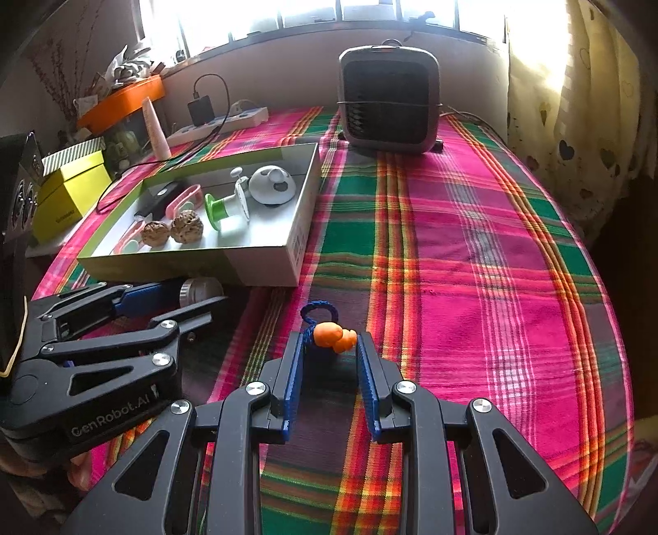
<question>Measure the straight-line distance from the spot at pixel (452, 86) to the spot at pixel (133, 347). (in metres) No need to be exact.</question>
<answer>Going straight from the spot at pixel (452, 86) to the spot at pixel (133, 347) covers 0.68 metres.</answer>
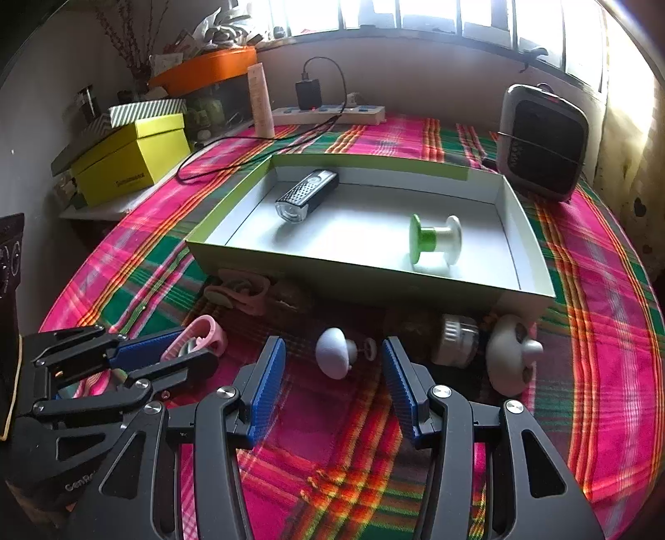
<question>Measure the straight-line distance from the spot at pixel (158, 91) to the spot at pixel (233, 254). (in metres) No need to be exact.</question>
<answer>Going straight from the spot at pixel (158, 91) to the spot at pixel (233, 254) covers 0.61 metres.</answer>
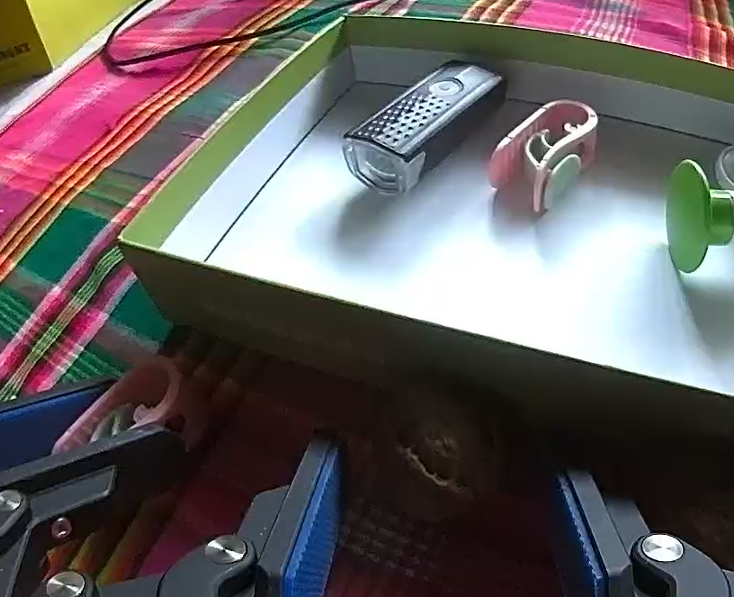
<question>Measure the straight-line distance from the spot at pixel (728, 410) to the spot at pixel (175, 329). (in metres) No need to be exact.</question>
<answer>Going straight from the spot at pixel (728, 410) to the spot at pixel (175, 329) covers 0.15 metres.</answer>
